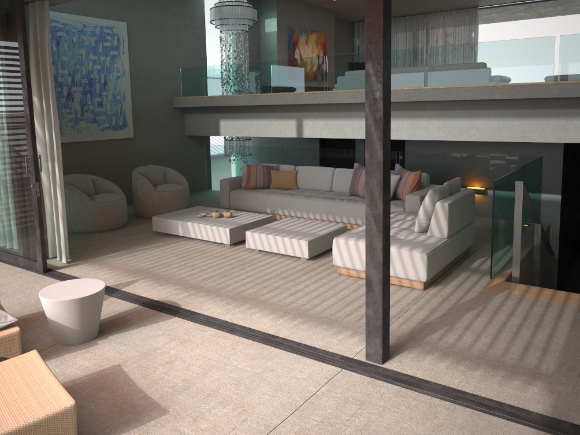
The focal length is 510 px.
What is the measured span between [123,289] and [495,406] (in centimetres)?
347

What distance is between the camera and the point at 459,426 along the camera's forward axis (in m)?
2.88

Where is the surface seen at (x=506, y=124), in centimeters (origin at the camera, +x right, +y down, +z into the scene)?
(292, -125, 681)

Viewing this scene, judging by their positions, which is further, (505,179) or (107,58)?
(107,58)

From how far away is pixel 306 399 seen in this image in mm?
3163

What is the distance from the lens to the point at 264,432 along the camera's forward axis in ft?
9.40

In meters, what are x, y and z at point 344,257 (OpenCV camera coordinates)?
(0.55, 0.40, 5.19)

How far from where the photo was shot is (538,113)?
21.5 feet

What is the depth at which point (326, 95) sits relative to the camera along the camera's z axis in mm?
7974

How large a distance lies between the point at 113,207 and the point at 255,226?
2210 millimetres

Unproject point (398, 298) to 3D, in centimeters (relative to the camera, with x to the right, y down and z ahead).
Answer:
(97, 73, 465)

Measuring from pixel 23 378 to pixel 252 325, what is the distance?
1.71 metres

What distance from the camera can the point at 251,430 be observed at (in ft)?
9.46

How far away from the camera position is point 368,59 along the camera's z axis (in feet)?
10.3

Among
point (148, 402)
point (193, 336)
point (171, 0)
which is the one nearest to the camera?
point (148, 402)

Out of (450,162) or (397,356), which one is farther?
(450,162)

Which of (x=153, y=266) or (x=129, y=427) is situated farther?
(x=153, y=266)

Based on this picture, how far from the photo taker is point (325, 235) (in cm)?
599

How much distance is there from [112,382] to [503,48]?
6028 mm

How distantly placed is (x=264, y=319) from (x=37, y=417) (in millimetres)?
1992

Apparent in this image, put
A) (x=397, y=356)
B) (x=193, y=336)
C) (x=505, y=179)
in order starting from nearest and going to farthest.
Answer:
(x=397, y=356), (x=193, y=336), (x=505, y=179)

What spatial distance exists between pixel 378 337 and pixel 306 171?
5059 mm

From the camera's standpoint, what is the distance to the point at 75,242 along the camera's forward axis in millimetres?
6855
